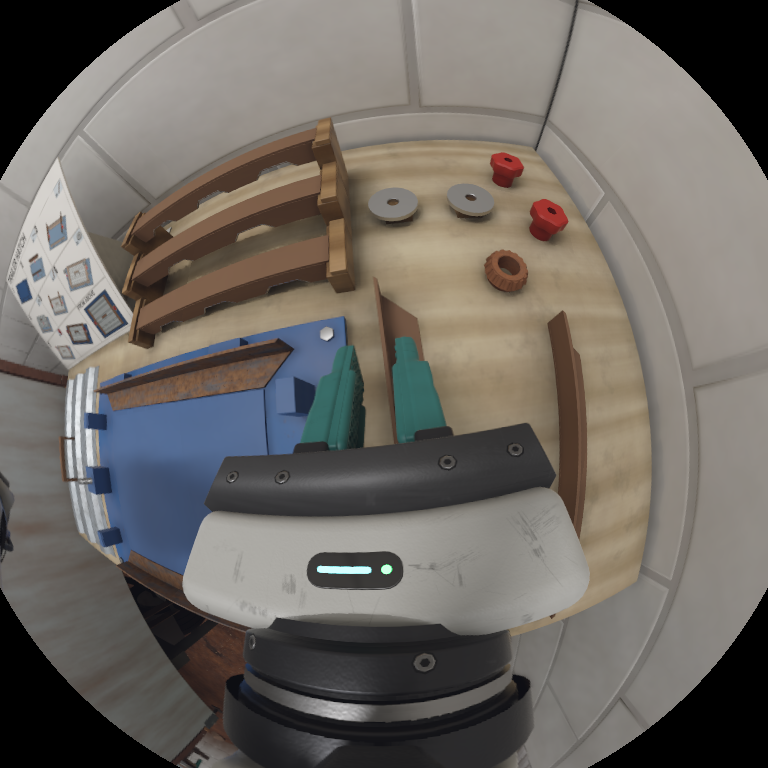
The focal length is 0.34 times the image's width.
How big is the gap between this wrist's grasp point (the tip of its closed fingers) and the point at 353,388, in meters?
0.04

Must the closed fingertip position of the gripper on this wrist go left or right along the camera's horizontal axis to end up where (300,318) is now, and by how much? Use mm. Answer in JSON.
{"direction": "left", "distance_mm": 73}

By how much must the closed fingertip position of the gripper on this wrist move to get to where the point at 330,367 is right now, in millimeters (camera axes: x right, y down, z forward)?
(-40, 0, 53)

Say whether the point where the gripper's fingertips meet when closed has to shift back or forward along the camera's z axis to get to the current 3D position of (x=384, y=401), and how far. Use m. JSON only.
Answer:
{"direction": "forward", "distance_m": 0.052}

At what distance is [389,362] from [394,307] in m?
0.05

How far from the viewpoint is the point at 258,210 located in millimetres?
184

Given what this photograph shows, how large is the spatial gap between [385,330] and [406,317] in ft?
0.08

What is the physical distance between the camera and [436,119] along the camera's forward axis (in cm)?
22.7

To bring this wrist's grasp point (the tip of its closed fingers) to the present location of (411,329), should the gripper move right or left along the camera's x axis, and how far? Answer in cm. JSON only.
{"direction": "right", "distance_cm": 2.5}

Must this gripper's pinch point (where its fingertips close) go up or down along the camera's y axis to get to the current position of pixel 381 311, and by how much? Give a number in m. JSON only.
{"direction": "up", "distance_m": 0.040}

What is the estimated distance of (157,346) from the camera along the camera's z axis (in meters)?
0.25

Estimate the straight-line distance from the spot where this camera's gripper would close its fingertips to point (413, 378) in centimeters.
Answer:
4.9

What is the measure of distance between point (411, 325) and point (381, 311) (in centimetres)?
3.4

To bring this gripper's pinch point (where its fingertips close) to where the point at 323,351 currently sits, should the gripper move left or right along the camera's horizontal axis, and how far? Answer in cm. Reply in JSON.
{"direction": "left", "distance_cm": 4.6}

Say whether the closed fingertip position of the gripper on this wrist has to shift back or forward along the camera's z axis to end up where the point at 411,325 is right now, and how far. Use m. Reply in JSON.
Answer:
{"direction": "forward", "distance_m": 0.057}

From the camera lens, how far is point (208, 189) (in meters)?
0.18

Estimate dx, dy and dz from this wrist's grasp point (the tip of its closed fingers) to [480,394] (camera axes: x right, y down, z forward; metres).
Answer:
(0.079, 0.021, 0.045)

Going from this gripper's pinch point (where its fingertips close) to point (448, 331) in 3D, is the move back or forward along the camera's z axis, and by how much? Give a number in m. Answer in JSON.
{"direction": "forward", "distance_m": 0.056}

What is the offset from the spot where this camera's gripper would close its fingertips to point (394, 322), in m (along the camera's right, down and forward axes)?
(0.012, -0.038, 0.059)

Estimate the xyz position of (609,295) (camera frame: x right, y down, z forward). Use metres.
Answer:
(0.242, -0.095, 0.196)
